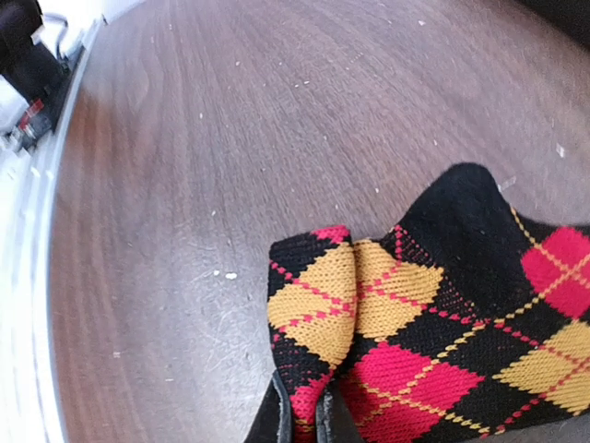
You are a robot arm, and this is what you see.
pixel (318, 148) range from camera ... 14.0 centimetres
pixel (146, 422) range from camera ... 10.3 centimetres
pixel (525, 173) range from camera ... 11.0 centimetres
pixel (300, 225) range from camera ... 12.6 centimetres
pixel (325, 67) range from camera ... 16.5 centimetres
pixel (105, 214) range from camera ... 15.9 centimetres
